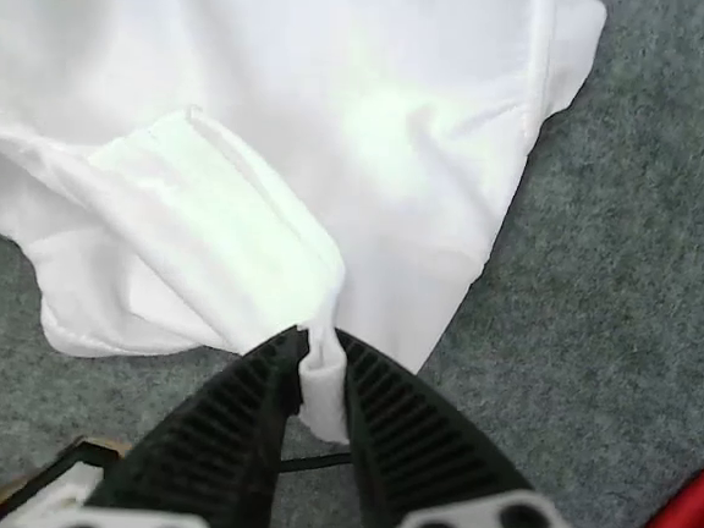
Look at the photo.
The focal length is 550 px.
Say which is more distant from the camera: the spot at pixel x=471, y=524 or the spot at pixel x=520, y=197. the spot at pixel x=520, y=197
How far back from the lens is the spot at pixel x=473, y=506? (in millimetres) 78 millimeters
So how far away from us is the spot at pixel x=454, y=511 in this picture? (in millimetres) 77 millimeters
Estimate the distance from the camera to the spot at pixel x=476, y=312. (in millimetres) 215 millimeters
In the actual world, the spot at pixel x=473, y=506 is how far from the spot at pixel x=540, y=87? (in millimetres) 152 millimeters
